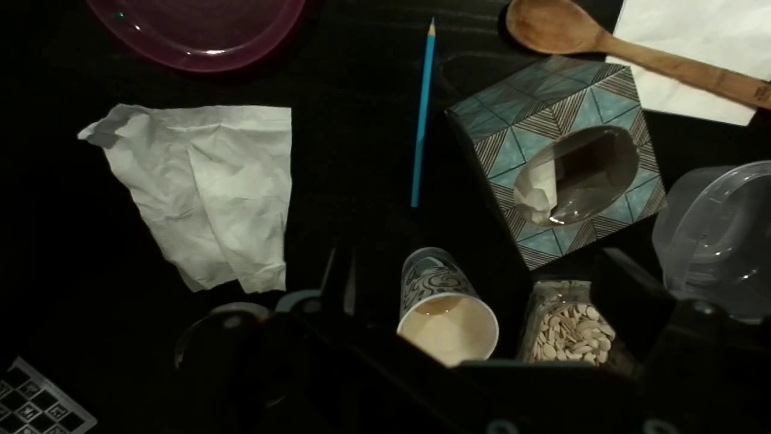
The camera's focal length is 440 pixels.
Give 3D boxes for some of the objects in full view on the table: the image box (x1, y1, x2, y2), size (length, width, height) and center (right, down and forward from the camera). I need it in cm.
tissue box: [448, 56, 665, 269]; [11.7, 11.5, 13.4]; [12.5, -5.6, 36.4] cm
crumpled white paper: [78, 104, 292, 292]; [18.8, 17.9, 2.5]; [-18.0, -1.1, 42.8] cm

